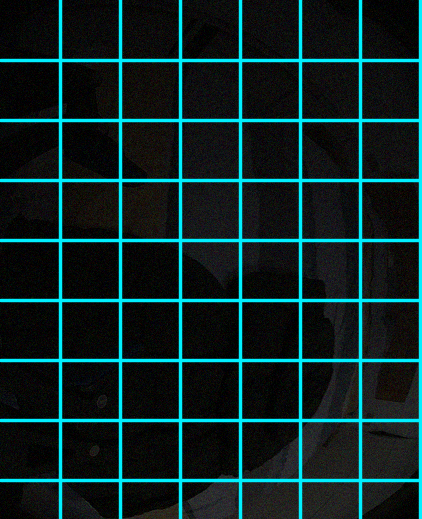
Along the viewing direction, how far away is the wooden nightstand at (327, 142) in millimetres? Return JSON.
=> {"estimate_mm": 1110}
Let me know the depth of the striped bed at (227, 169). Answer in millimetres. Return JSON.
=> {"estimate_mm": 358}
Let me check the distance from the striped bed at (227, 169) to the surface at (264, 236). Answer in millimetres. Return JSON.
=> {"estimate_mm": 158}
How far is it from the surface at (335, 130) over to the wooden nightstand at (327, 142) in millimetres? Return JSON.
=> {"estimate_mm": 267}
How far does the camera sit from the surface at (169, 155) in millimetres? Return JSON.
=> {"estimate_mm": 295}
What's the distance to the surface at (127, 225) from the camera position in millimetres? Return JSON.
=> {"estimate_mm": 265}
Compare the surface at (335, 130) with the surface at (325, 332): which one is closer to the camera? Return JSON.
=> {"estimate": "surface at (325, 332)"}
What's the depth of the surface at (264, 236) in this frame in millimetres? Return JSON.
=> {"estimate_mm": 403}
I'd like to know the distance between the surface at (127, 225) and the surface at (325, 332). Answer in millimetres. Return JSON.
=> {"estimate_mm": 431}
